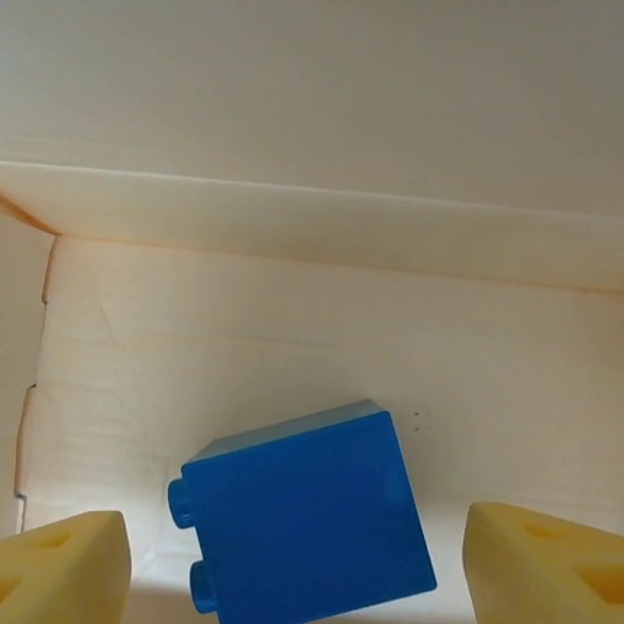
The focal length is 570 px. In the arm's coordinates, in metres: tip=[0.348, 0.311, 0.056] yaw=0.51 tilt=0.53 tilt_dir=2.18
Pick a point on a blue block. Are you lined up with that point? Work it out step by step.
Blue block: pixel (298, 507)
Where the gripper would land: (297, 527)
Error right in the picture ≈ 0.000 m
Error up in the picture ≈ 0.004 m
Picture right, in the arm's axes = (cos(yaw), sin(yaw)) = (cos(0.51), sin(0.51)) = (0.873, 0.488)
Picture up, in the arm's axes = (-sin(yaw), cos(yaw)) = (-0.488, 0.873)
Move = error right * picture right + error up * picture up = 0.000 * (0.873, 0.488) + 0.004 * (-0.488, 0.873) = (-0.002, 0.003) m
Target = tip + move = (0.348, 0.311) + (-0.002, 0.003) = (0.346, 0.314) m
Distance to move = sqrt((-0.002)^2 + 0.003^2) = 0.004 m
Lined up (within 0.02 m)? 0.004 < 0.02, so yes
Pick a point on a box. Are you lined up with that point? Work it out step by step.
Box: pixel (235, 203)
Where the gripper would land: (297, 527)
Error right in the picture ≈ -0.009 m
Error up in the picture ≈ 0.057 m
Picture right, in the arm's axes = (cos(yaw), sin(yaw)) = (cos(0.51), sin(0.51)) = (0.873, 0.488)
Picture up, in the arm's axes = (-sin(yaw), cos(yaw)) = (-0.488, 0.873)
Move = error right * picture right + error up * picture up = -0.009 * (0.873, 0.488) + 0.057 * (-0.488, 0.873) = (-0.036, 0.045) m
Target = tip + move = (0.348, 0.311) + (-0.036, 0.045) = (0.312, 0.356) m
Distance to move = sqrt((-0.036)^2 + 0.045^2) = 0.058 m
Lined up (within 0.02 m)? 0.058 >= 0.02, so no
